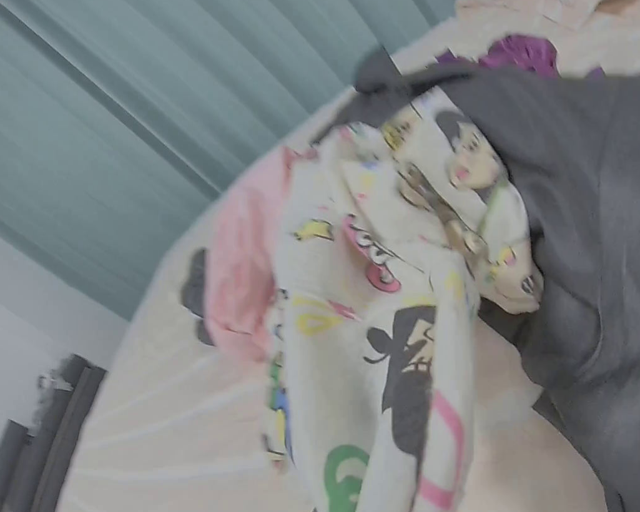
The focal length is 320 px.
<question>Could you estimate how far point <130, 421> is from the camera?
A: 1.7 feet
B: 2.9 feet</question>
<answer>A: 1.7 feet</answer>
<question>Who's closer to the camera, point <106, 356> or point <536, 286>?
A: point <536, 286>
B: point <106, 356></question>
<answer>A: point <536, 286></answer>
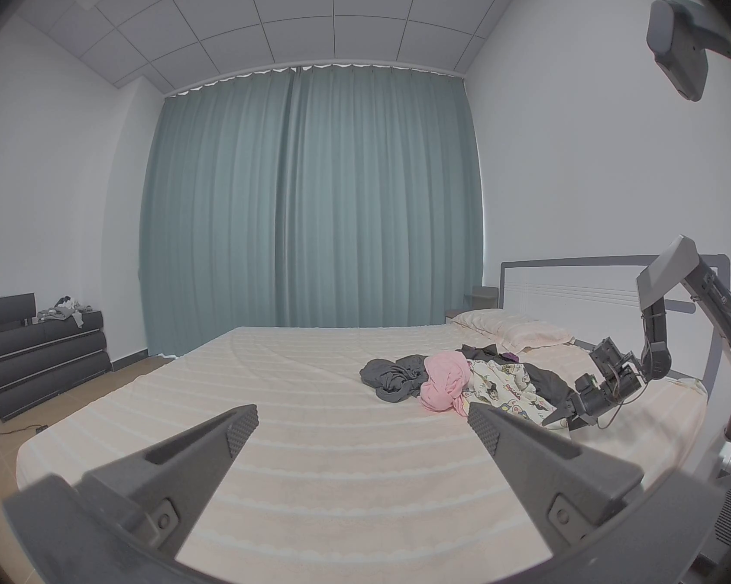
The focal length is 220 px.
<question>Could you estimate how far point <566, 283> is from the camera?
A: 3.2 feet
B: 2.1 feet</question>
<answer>A: 3.2 feet</answer>
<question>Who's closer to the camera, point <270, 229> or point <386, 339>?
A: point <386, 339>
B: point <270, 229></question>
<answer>A: point <386, 339></answer>
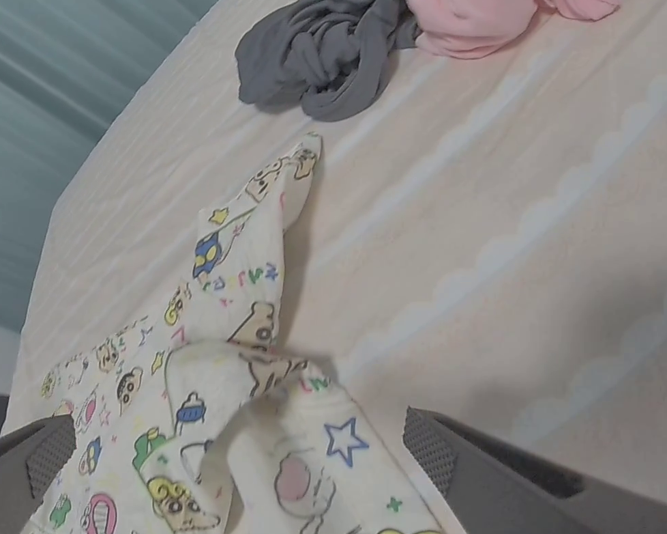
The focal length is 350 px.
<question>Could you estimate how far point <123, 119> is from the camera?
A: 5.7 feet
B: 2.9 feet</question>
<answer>B: 2.9 feet</answer>
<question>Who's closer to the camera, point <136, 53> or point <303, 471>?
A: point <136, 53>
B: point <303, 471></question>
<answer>B: point <303, 471></answer>
